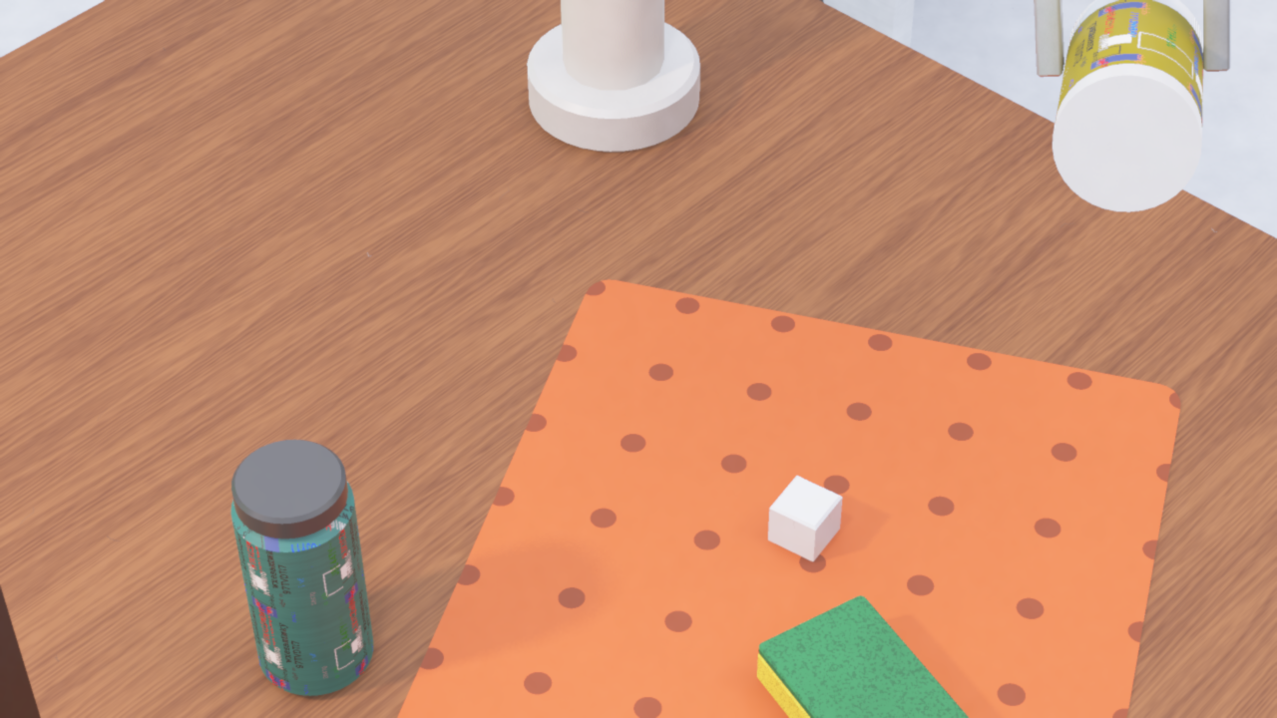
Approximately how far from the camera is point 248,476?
1.144 metres

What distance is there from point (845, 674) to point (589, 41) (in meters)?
0.495

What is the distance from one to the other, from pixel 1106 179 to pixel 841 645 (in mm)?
288

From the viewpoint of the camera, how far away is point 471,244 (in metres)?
1.472

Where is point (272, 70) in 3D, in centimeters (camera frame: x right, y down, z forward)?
(-24.8, -19.6, 160.0)

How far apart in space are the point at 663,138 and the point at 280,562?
1.643 feet

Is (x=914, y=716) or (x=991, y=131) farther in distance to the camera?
(x=991, y=131)

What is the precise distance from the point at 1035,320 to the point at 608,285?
260mm

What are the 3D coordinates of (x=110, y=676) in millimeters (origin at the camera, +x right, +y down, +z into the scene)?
(-276, 166, 1232)

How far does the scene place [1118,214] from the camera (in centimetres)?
148.9

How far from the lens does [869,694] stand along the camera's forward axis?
118.6 cm

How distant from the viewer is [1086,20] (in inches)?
45.11

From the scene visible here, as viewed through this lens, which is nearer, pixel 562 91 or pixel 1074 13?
pixel 562 91

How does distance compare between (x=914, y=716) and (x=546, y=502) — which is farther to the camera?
(x=546, y=502)

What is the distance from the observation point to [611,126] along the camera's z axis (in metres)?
1.516

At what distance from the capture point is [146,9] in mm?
1650

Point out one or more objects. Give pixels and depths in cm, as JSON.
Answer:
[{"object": "block", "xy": [804, 519], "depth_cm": 126.8}]

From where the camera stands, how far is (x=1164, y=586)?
1272 mm
